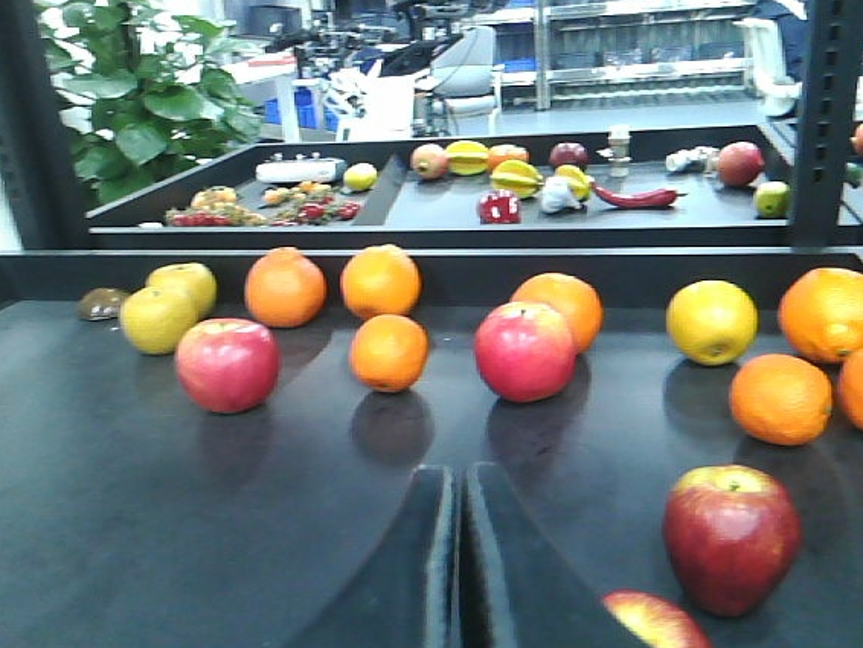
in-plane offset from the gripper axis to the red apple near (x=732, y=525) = 15.7 cm to the right and 18.0 cm down
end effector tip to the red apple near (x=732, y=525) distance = 35.2 cm
